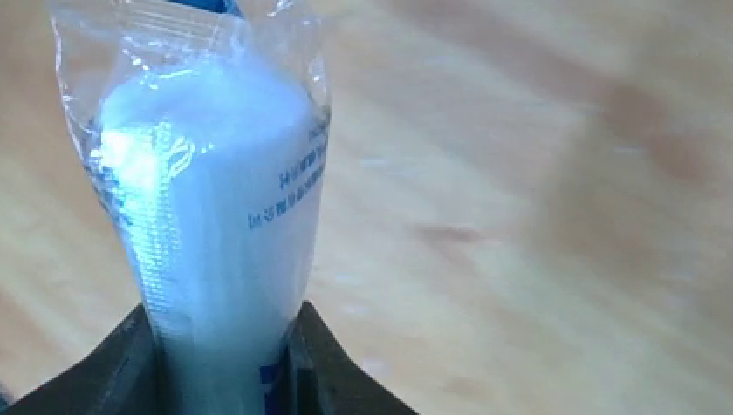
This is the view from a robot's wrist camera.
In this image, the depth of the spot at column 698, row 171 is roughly 9 inches.
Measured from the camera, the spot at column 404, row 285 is 11 inches away.
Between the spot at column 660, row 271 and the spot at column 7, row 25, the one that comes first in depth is the spot at column 660, row 271.
